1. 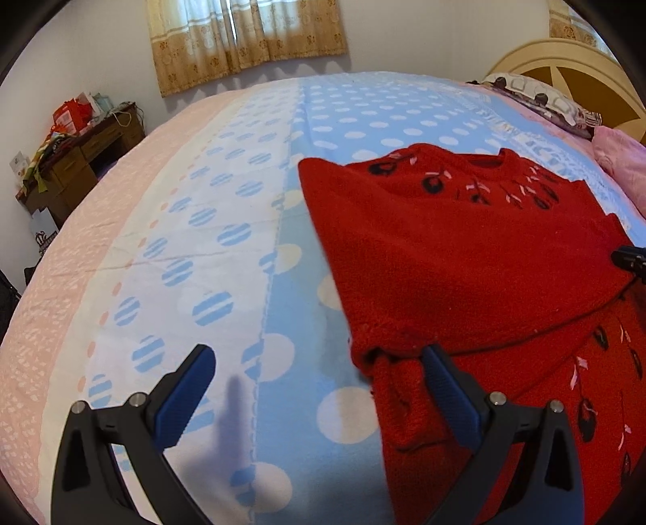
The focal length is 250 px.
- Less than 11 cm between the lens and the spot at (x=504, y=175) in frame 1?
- no
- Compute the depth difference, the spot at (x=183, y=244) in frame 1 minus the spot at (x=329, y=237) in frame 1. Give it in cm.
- 4.1 cm
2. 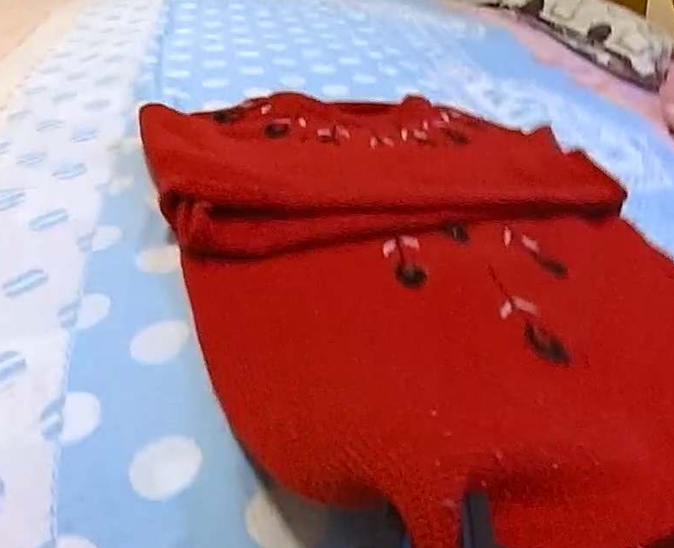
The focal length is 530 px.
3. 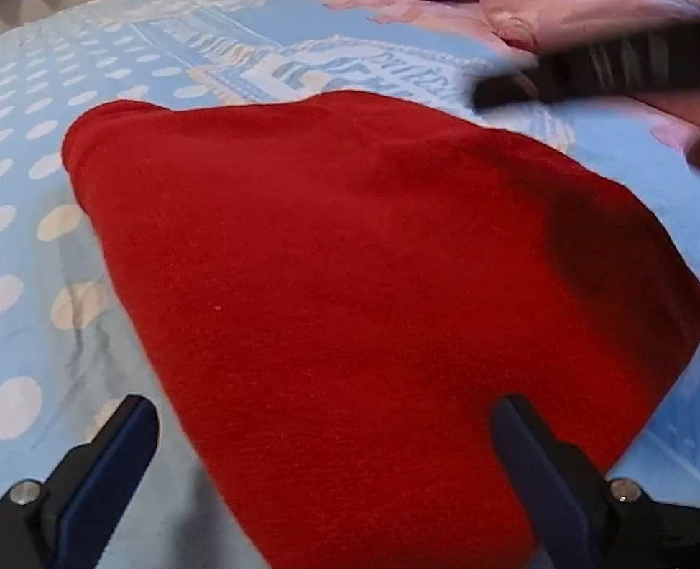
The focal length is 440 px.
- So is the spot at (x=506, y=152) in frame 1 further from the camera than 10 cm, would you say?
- yes
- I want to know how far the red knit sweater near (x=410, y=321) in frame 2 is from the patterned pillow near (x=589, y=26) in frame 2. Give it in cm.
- 120.0 cm
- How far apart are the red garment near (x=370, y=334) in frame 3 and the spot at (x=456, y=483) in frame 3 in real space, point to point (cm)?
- 5.2 cm
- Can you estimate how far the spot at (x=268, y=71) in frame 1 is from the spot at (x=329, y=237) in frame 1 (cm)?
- 192.9 cm
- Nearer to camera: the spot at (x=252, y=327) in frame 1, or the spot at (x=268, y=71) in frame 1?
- the spot at (x=252, y=327) in frame 1
